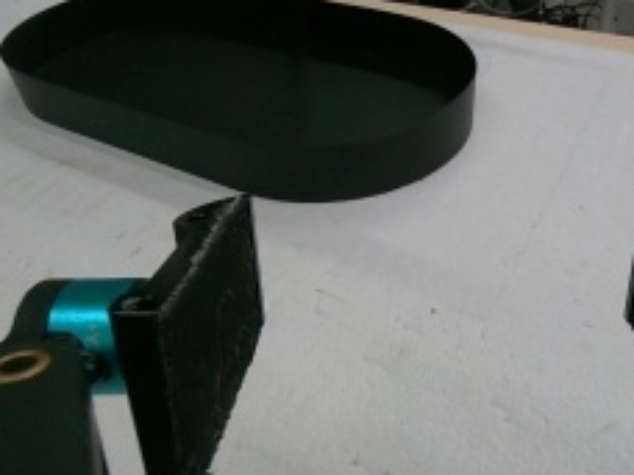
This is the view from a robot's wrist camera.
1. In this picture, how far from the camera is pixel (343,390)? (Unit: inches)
8 in.
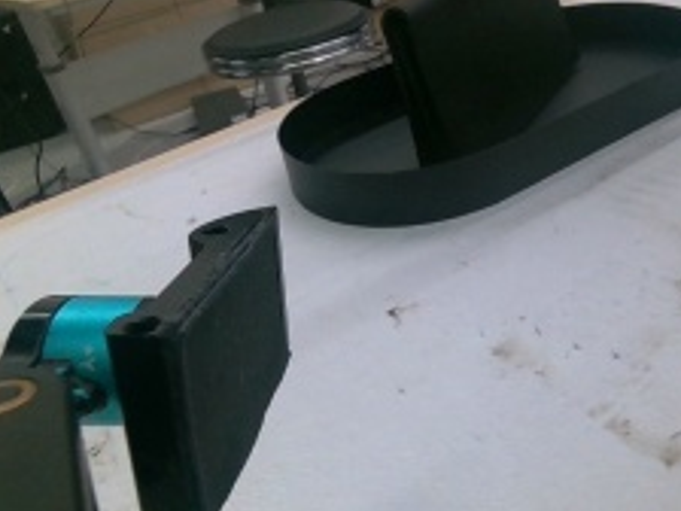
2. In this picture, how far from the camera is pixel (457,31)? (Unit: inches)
13 in.
